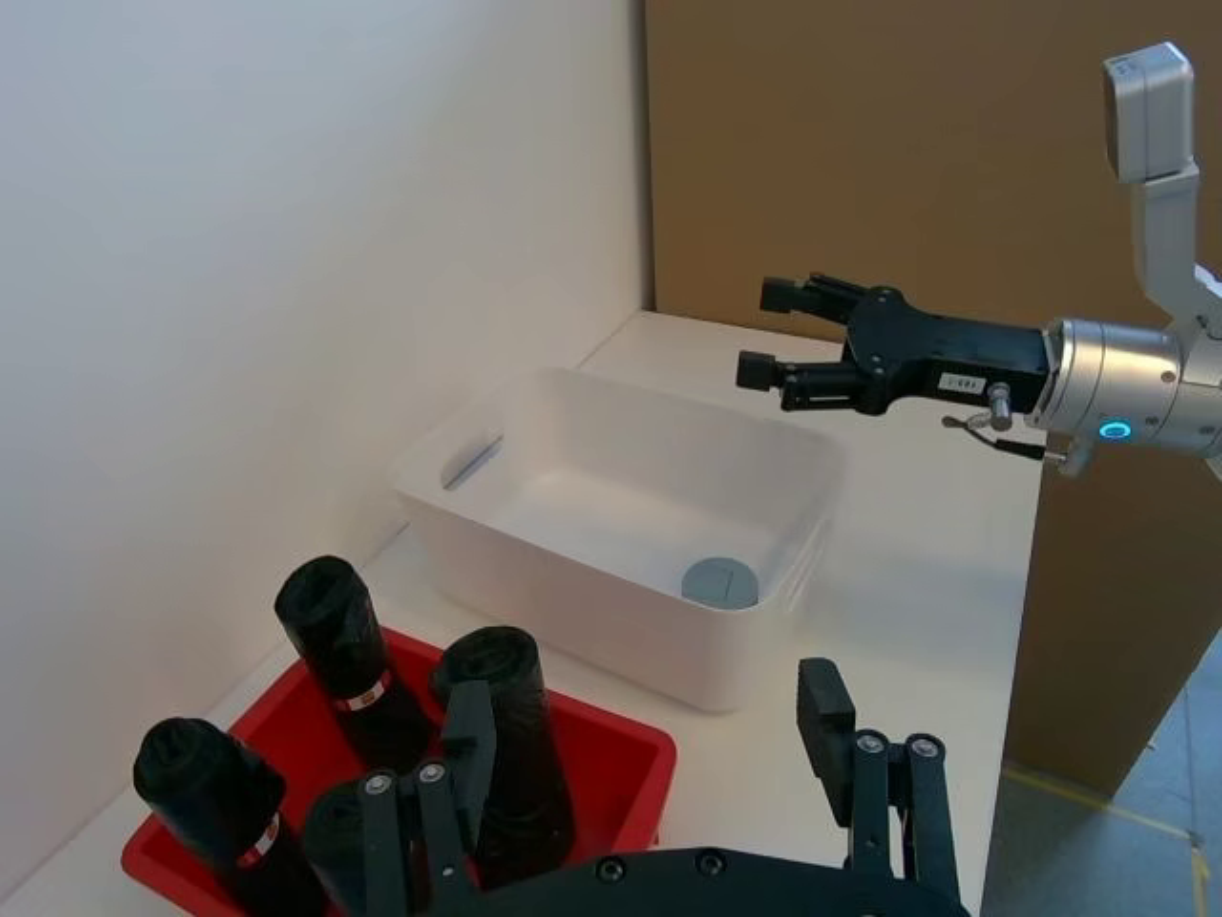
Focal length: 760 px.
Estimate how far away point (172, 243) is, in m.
0.433
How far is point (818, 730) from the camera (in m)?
0.164
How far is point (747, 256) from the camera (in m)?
0.904
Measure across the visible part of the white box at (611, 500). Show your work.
Real span: about 21.7 cm
Endpoints: (552, 644), (657, 391)
Apparent span = sqrt((657 - 552)^2 + (644 - 391)^2) = 274 px
